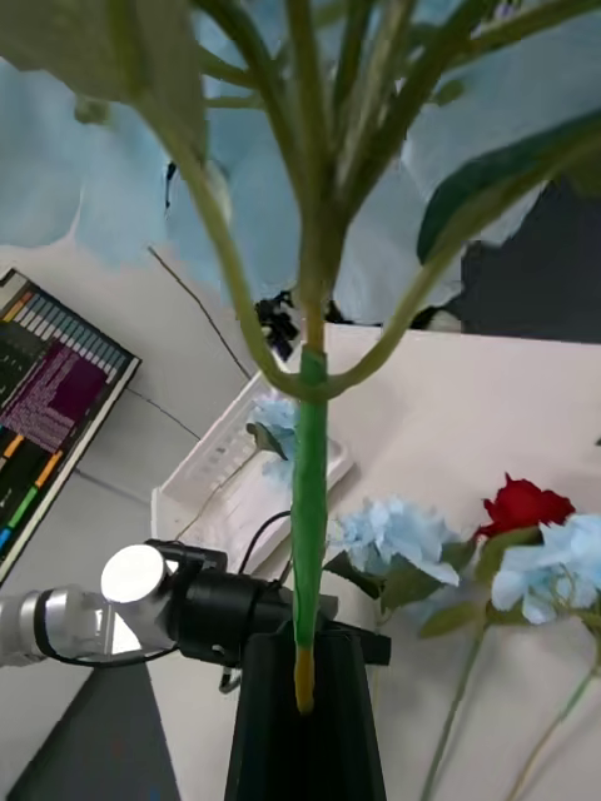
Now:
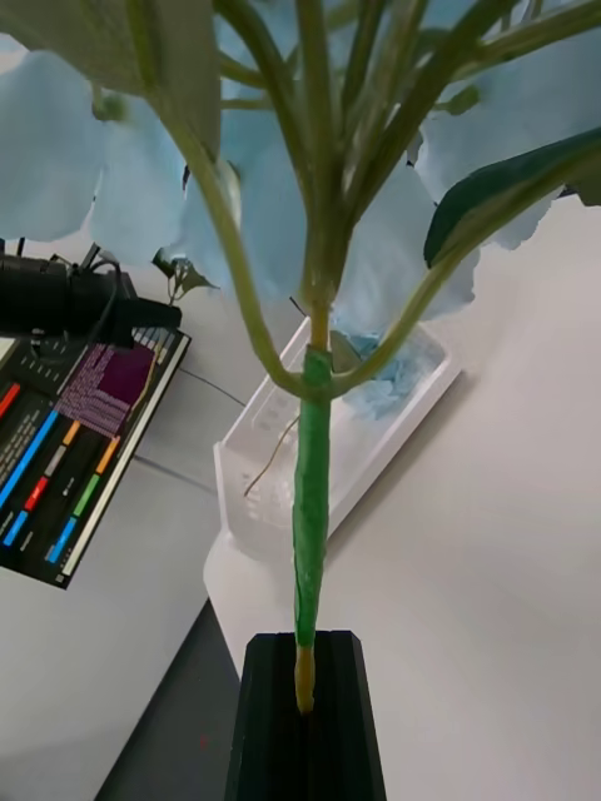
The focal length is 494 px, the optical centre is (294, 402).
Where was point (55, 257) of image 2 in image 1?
[13, 271]
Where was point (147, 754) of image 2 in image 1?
[57, 765]
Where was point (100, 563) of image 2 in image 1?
[29, 572]
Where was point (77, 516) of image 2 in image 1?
[11, 527]
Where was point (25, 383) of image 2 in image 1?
out of view
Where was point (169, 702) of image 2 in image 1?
[85, 713]
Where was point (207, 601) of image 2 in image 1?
hidden
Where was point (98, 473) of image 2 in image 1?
[36, 487]
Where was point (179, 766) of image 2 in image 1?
[89, 778]
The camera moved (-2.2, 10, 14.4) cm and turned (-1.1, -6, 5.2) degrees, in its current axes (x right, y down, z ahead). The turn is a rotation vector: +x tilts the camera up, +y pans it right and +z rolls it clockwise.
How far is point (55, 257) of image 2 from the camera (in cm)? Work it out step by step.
Match in image 1: (13, 271)
Lens distortion: small
With the camera's turn undone = (13, 271) rotated by (1.1, 6, -5.2) degrees = (66, 291)
Disparity in y = 291 - 257 = 34 px
Pixels from centre = 291 - 402 = -111 px
Depth = (focal length * move down - pixels from centre * move ahead) / disparity = (494 * 10 - (-111) * 14.4) / 34 = (4940 - (-1598.4)) / 34 = 6538.4 / 34 = 192.3 cm
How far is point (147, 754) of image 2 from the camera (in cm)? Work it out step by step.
Match in image 1: (57, 765)
Lens distortion: too large to triangulate
Estimated depth: about 238.9 cm
